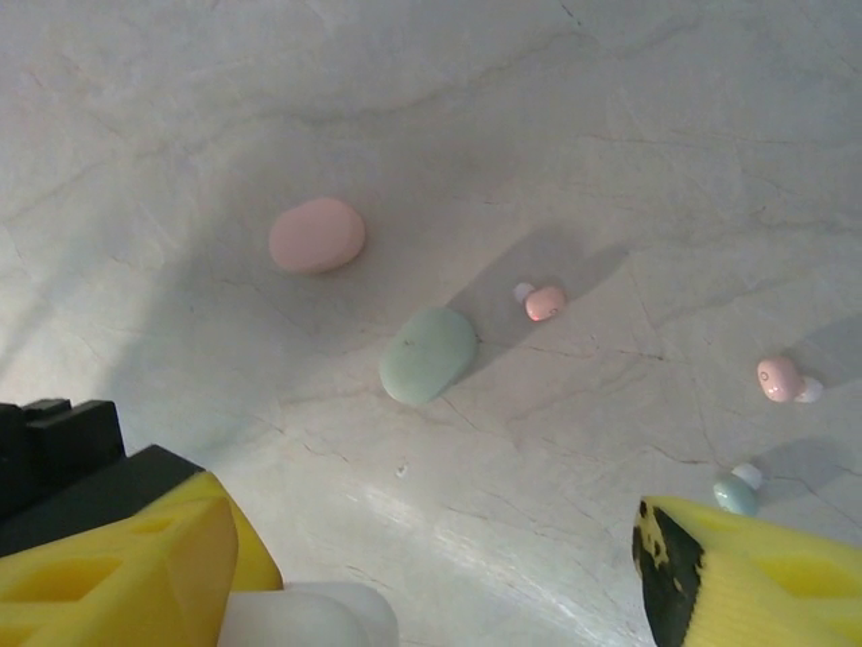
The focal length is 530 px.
If the gripper must move toward the mint earbud at pixel (734, 492), should it shift left or right in this view? right
Which direction, right or left, do you sweep the mint earbud at pixel (734, 492) to get it farther from the gripper, as the camera sees it? right
